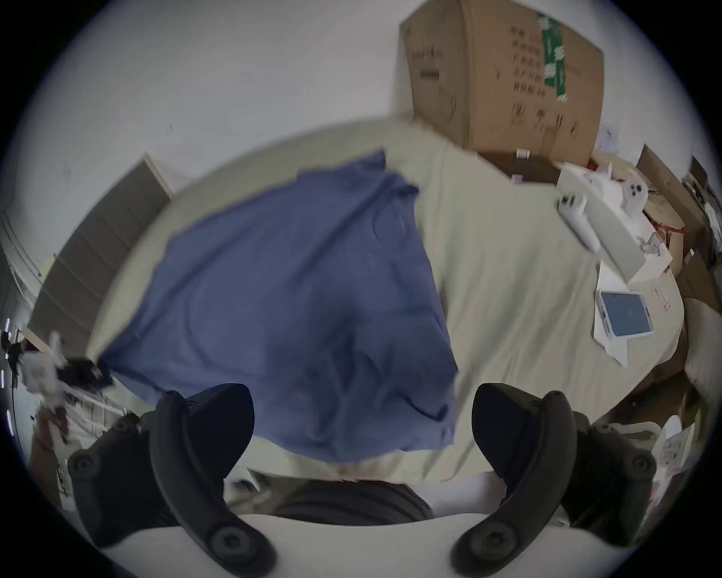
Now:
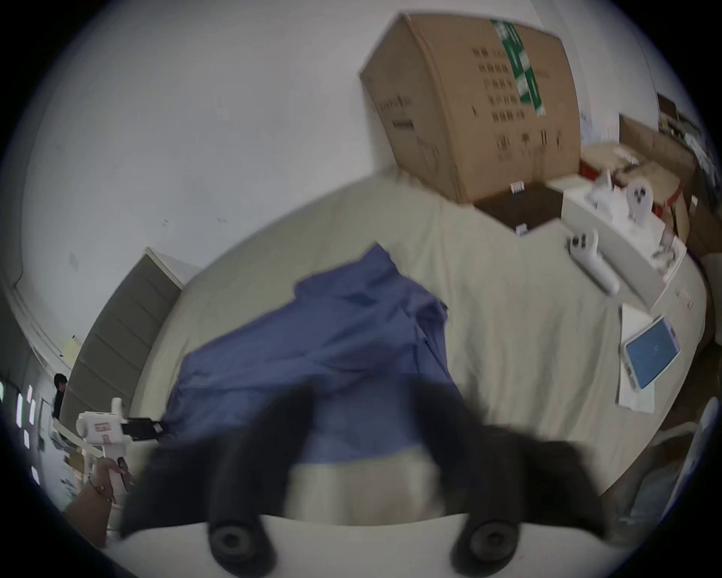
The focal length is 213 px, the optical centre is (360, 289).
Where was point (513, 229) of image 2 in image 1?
[509, 177]
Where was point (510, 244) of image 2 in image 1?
[504, 186]
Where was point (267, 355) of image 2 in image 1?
[252, 226]
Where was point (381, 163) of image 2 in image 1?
[398, 107]
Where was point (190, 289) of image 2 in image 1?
[178, 199]
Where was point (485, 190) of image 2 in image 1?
[492, 145]
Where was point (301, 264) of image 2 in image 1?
[300, 169]
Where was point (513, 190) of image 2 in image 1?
[518, 155]
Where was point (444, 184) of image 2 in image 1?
[454, 131]
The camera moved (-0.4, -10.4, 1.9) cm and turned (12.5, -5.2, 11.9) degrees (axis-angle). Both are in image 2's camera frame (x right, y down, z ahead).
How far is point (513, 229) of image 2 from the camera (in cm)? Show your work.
Same point in image 1: (509, 177)
Lens distortion: too large to triangulate
Depth by eye ≈ 34.3 cm
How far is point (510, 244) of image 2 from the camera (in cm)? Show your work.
Same point in image 1: (504, 186)
Lens distortion: too large to triangulate
Depth by eye ≈ 32.3 cm
